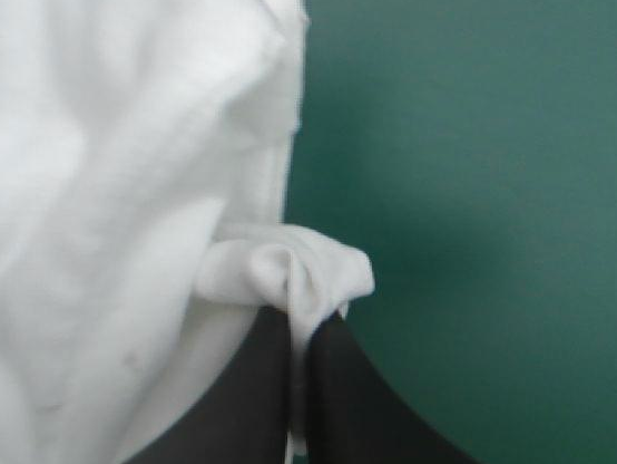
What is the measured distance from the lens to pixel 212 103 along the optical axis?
0.390ft

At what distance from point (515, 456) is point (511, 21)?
11.6 centimetres

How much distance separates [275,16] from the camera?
0.409 feet

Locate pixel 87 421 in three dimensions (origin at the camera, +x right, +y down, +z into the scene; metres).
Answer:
(-0.053, 0.045, 0.135)

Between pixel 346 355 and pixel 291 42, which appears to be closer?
pixel 346 355

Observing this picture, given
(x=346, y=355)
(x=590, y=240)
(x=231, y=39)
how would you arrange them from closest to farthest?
(x=346, y=355), (x=231, y=39), (x=590, y=240)

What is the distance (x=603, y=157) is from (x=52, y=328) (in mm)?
140

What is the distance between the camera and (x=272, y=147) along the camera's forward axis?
0.445ft

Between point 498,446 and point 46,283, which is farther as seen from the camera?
point 498,446

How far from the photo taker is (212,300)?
0.127 metres

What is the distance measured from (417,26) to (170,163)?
6.6cm

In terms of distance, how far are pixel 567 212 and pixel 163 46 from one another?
10.7 cm

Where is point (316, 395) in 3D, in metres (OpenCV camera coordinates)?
(0.001, 0.027, 0.093)

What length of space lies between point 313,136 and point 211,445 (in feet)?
0.280

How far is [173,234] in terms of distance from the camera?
12.8 centimetres

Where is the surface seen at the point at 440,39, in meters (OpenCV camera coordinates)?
(0.032, -0.046, 0.131)

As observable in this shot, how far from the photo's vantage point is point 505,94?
134 mm

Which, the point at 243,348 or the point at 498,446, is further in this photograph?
the point at 498,446

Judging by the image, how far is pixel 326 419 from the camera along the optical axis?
3.14 inches

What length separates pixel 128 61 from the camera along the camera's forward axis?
0.403ft

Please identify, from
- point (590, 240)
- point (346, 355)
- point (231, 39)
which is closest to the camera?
point (346, 355)

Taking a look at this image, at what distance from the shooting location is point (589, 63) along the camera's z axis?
0.132 meters

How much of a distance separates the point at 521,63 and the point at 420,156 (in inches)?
1.26
